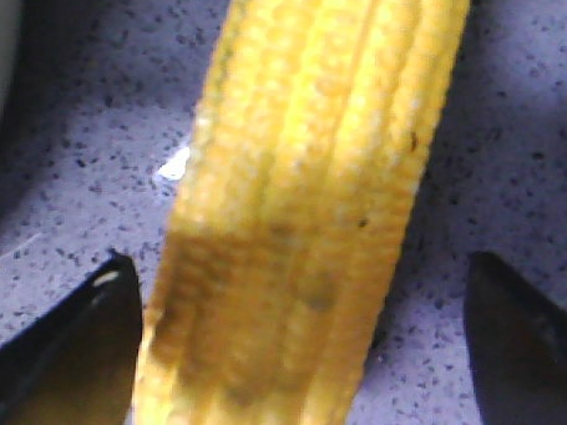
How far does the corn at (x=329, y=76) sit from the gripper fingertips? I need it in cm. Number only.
4
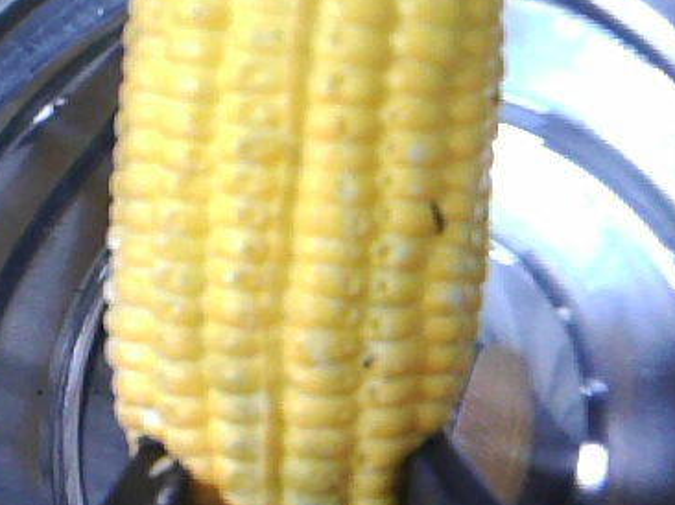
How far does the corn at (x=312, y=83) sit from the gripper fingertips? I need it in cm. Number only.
6
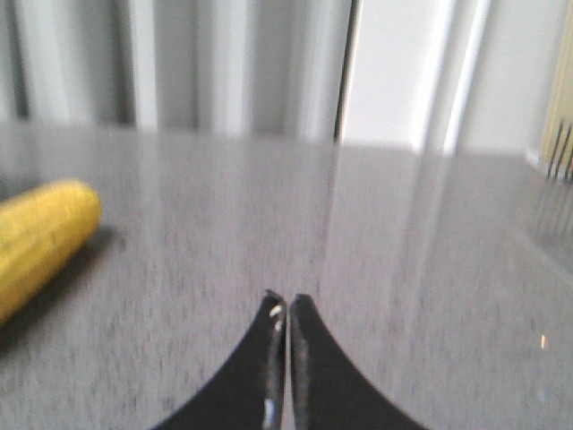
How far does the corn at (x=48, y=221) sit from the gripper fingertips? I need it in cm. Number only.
21
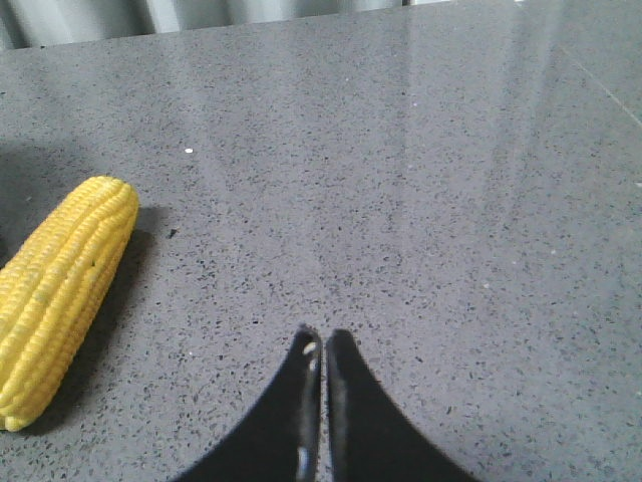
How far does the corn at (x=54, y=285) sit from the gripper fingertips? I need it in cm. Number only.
18
